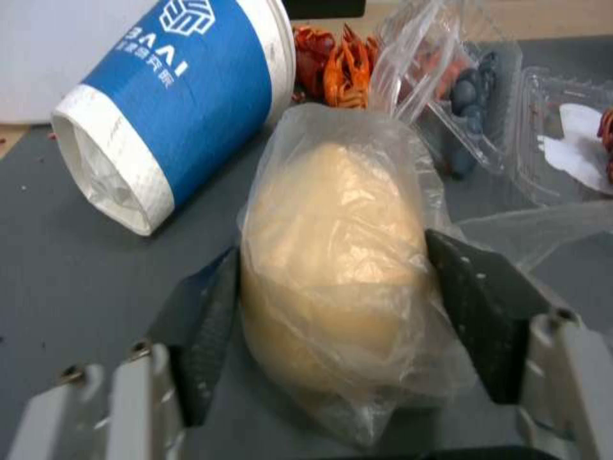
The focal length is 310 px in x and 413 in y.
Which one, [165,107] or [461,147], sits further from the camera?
[461,147]

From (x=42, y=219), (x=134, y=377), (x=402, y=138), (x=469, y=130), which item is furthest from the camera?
(x=469, y=130)

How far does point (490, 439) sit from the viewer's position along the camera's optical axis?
4.11 inches

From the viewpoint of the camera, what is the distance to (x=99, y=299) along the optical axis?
5.40 inches

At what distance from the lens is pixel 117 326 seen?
12.9cm

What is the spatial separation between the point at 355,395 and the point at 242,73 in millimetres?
139

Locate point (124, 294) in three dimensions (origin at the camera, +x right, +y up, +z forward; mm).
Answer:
(-81, -21, 139)

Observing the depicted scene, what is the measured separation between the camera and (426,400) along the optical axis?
0.107m

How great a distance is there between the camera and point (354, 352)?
92 mm

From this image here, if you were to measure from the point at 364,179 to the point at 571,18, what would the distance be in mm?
693

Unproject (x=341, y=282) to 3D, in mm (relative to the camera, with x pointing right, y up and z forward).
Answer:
(11, -11, 92)

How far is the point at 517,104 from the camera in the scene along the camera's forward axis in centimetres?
24.7

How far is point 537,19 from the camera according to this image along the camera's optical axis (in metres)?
0.549

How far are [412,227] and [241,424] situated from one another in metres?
0.080

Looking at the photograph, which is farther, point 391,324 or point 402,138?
point 402,138

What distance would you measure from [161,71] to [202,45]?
0.024 m

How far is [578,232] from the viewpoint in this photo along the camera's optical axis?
0.541 feet

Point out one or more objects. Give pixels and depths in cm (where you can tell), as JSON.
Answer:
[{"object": "blue-and-white paper cup", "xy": [184, 95], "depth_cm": 15.2}, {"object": "clear bag", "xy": [332, 211]}]
